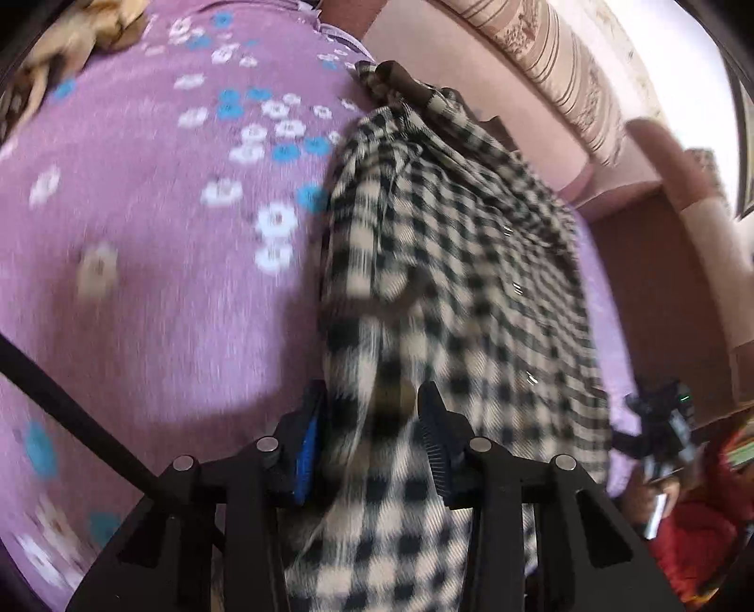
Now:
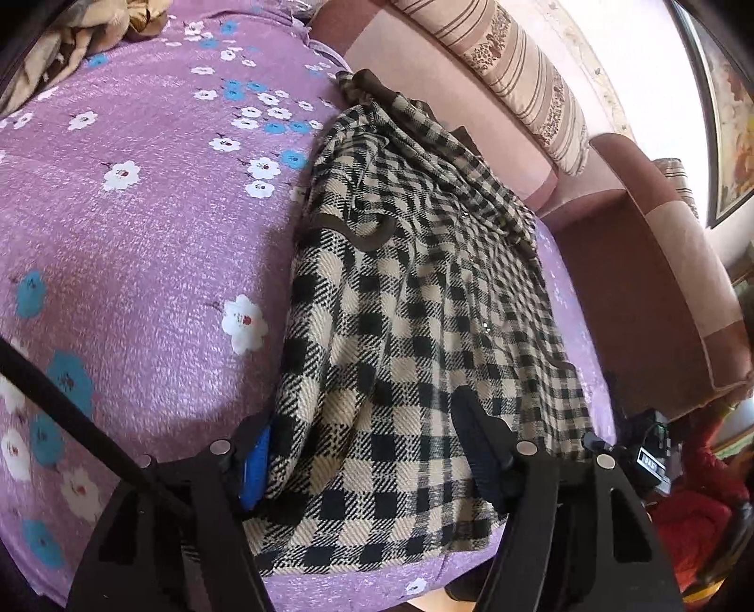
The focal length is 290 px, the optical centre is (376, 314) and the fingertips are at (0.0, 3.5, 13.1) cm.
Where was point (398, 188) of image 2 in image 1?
[433, 218]
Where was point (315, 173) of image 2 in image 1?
[333, 212]
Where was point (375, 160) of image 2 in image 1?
[408, 172]
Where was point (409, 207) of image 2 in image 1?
[444, 249]
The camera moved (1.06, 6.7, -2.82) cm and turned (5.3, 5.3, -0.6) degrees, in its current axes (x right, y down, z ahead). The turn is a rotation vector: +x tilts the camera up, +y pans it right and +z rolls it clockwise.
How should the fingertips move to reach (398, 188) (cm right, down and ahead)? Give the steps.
Match in image 1: (433, 218)
Lens distortion: too large to triangulate
Estimated depth: about 25.8 cm
Right of the camera: about 2.2 cm
Down from the camera: about -12.1 cm
Offset = (right, down, depth) - fingertips = (2.2, -12.1, 25.8) - (0.0, 3.5, 13.1) = (2.2, -15.6, 12.7) cm
Would the fingertips close on that exact spot? no
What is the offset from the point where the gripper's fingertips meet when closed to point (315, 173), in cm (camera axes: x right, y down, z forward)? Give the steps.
Match in image 1: (333, 212)
Lens distortion: too large to triangulate
Estimated depth: about 19.7 cm
Right of the camera: about -4.6 cm
Down from the camera: about -10.6 cm
Offset = (right, down, depth) - fingertips = (-4.6, -10.6, 19.7) - (0.0, 3.5, 13.1) = (-4.6, -14.1, 6.6) cm
Would the fingertips close on that exact spot? no
